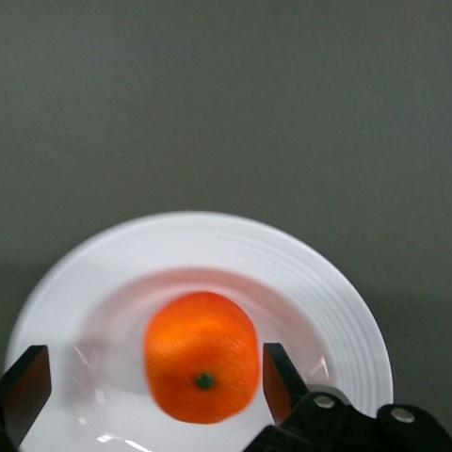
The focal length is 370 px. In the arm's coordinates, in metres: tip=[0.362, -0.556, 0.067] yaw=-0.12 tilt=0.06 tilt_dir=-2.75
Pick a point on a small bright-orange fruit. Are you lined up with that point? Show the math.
Small bright-orange fruit: at (201, 356)
Going straight down, the gripper lands at: (162, 350)
Error right in the picture ~ 0.020 m
Error up in the picture ~ -0.001 m
Picture right, in the arm's axes = (cos(yaw), sin(yaw)) = (cos(-0.12), sin(-0.12)) = (0.993, -0.120)
Picture up, in the arm's axes = (-sin(yaw), cos(yaw)) = (0.120, 0.993)
Move = error right * picture right + error up * picture up = 0.020 * (0.993, -0.120) + (-0.001) * (0.120, 0.993) = (0.020, -0.003) m
Goal = tip + move = (0.362, -0.556) + (0.020, -0.003) = (0.382, -0.559) m
Length of the move = sqrt(0.020**2 + (-0.003)**2) = 0.02022 m
Lined up (within 0.02 m)? 0.02022 >= 0.02, so no
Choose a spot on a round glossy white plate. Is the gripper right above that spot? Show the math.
Round glossy white plate: at (329, 292)
Going straight down, the gripper lands at: (162, 350)
Error right in the picture ~ 0.090 m
Error up in the picture ~ 0.022 m
Picture right, in the arm's axes = (cos(yaw), sin(yaw)) = (cos(-0.12), sin(-0.12)) = (0.993, -0.120)
Picture up, in the arm's axes = (-sin(yaw), cos(yaw)) = (0.120, 0.993)
Move = error right * picture right + error up * picture up = 0.090 * (0.993, -0.120) + 0.022 * (0.120, 0.993) = (0.092, 0.011) m
Goal = tip + move = (0.362, -0.556) + (0.092, 0.011) = (0.454, -0.545) m
Length of the move = sqrt(0.092**2 + 0.011**2) = 0.093 m
Lined up (within 0.02 m)? 0.093 >= 0.02, so no
